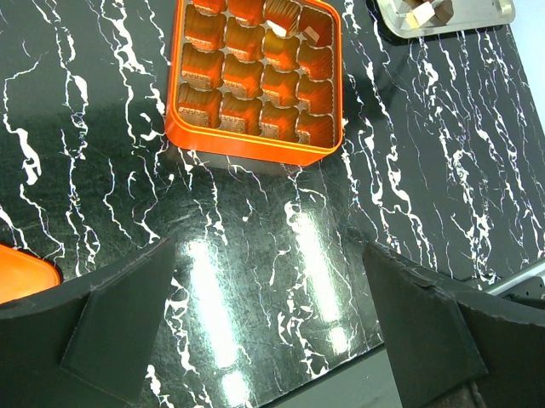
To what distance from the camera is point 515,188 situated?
569 mm

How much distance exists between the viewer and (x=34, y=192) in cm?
29.5

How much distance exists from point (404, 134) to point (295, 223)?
226 millimetres

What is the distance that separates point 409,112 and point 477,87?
0.587 ft

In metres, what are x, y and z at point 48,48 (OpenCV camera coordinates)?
(-0.217, -0.154, 0.316)

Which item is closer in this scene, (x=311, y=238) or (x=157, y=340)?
(x=157, y=340)

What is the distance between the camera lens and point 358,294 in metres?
0.41

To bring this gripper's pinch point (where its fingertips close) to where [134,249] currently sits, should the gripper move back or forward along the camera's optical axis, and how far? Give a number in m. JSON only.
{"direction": "forward", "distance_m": 0.171}

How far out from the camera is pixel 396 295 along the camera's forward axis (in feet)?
0.38

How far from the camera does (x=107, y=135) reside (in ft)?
1.07

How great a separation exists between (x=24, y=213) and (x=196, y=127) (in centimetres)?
16.9

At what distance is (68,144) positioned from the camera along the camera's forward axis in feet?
1.02

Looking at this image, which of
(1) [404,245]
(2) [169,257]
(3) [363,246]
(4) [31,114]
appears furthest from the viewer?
(1) [404,245]

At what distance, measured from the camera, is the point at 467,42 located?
1.888ft

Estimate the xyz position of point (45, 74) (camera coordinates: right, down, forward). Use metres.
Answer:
(-0.217, -0.126, 0.312)

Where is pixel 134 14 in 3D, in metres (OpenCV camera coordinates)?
(-0.149, -0.208, 0.354)

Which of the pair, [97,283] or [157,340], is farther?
[157,340]

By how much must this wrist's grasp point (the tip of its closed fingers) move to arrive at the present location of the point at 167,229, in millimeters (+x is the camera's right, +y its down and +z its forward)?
(-106, 4, 186)

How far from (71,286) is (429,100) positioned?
552 millimetres

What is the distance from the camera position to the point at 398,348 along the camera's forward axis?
4.43 inches

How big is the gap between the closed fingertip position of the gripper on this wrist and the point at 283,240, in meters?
0.24

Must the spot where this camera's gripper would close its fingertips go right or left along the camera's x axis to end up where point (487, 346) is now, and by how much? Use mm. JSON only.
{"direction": "right", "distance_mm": 47}

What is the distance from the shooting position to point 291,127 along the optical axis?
0.38 m

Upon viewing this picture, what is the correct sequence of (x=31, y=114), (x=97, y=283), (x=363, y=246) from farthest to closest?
(x=363, y=246), (x=31, y=114), (x=97, y=283)

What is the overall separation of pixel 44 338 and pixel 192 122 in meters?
0.32

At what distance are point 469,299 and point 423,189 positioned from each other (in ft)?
1.43

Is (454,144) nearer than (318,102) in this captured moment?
No
